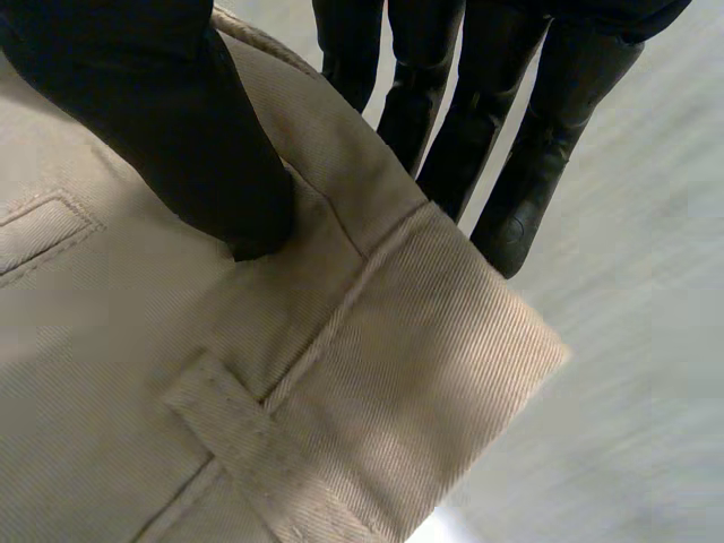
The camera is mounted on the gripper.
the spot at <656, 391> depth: 41.2 cm.
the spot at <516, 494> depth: 45.1 cm.
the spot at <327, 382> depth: 9.8 cm.
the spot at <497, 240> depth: 11.3 cm.
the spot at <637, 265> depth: 42.9 cm.
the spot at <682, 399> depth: 40.3 cm.
